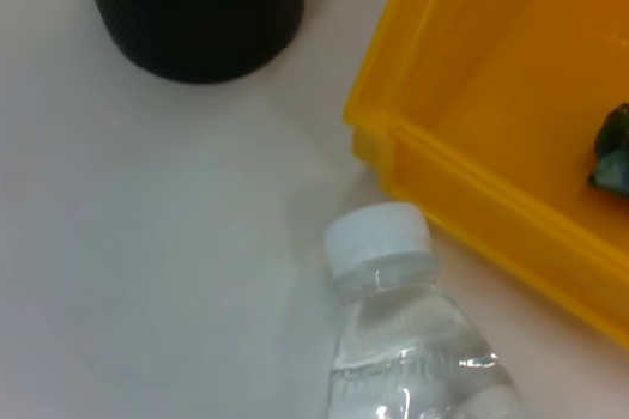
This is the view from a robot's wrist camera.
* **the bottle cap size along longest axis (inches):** 1.3
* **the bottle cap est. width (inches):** 0.7
